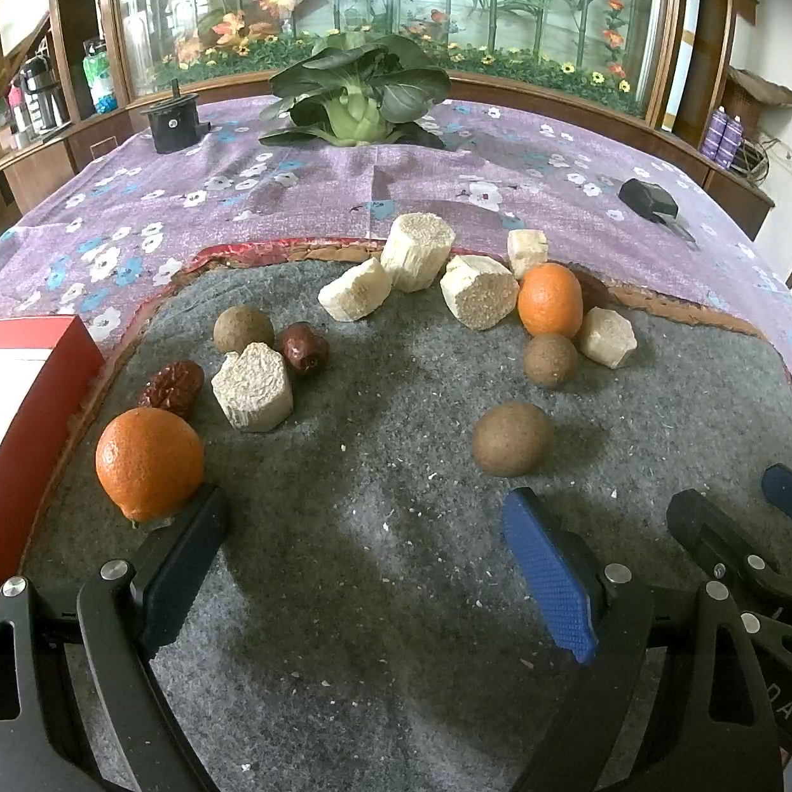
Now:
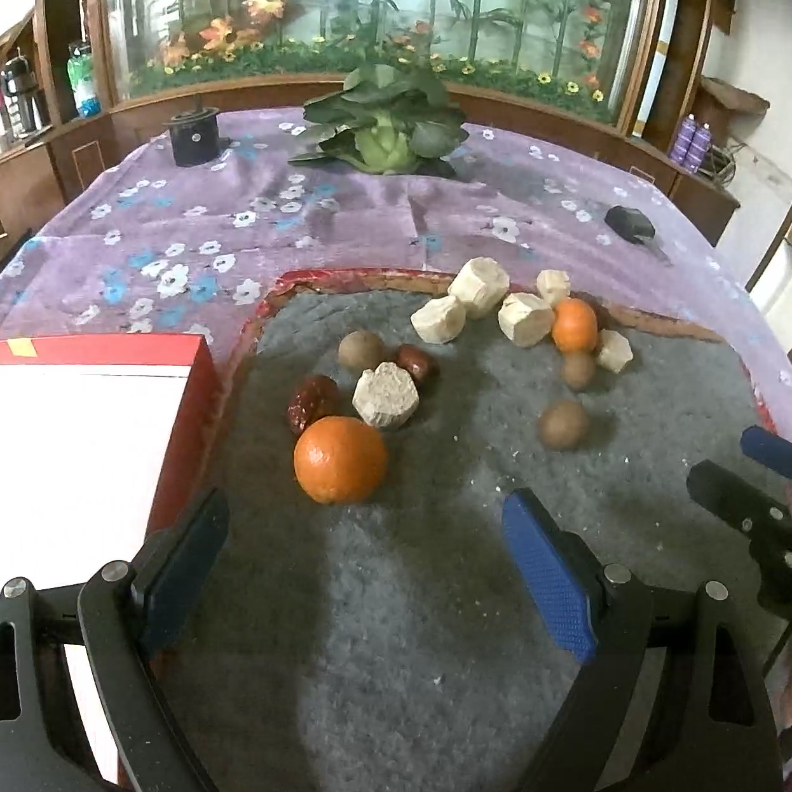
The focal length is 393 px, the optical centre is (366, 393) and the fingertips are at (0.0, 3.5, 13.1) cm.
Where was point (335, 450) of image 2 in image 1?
[129, 448]
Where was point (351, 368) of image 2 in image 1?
[221, 351]
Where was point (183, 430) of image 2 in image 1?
[25, 419]
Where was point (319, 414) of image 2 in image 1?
[159, 406]
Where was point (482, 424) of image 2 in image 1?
[392, 432]
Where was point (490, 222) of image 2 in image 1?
[466, 188]
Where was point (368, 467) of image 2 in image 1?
[168, 475]
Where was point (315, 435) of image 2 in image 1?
[119, 427]
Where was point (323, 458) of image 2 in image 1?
[117, 457]
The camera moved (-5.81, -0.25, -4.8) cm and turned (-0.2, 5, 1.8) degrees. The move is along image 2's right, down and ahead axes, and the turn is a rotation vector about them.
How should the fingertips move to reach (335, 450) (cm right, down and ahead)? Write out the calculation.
Match in image 1: (129, 448)
Lens distortion: too large to triangulate
Depth ≈ 13.0 cm
Right of the camera = (x - centre x) × depth / focal length = (335 - 366) × 13.0 / 393 = -1.0 cm
Down from the camera = (y - centre y) × depth / focal length = (450 - 393) × 13.0 / 393 = 1.9 cm
From the fingertips = (right, down, depth) - fingertips = (-1.0, 1.9, 13.0) - (0.0, 3.5, 13.1) = (-1.0, -1.6, -0.1) cm
Would the fingertips close on that exact spot? maybe
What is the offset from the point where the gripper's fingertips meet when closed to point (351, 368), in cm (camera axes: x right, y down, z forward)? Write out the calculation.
Match in image 1: (221, 351)
Lens distortion: small
Without the rotation = (221, 351) rotated by (0.2, -5, -1.8) degrees = (179, 353)
Disparity in x = 179 - 351 = -172 px
Pixels from centre = 179 - 366 = -187 px
Depth = (focal length × move right - pixels from centre × move ahead) / disparity = (393 × (-5.81) - (-187) × (-4.8)) / (-172) = (-2283.33 - 897.6) / (-172) = -3180.93 / (-172) = 18.5 cm
Right of the camera = (x - centre x) × depth / focal length = (351 - 366) × 18.5 / 393 = -0.7 cm
Down from the camera = (y - centre y) × depth / focal length = (368 - 393) × 18.5 / 393 = -1.2 cm
From the fingertips = (right, down, depth) - fingertips = (-0.7, -1.2, 18.5) - (0.0, 3.5, 13.1) = (-0.7, -4.7, 5.4) cm
Would the fingertips close on that exact spot? no
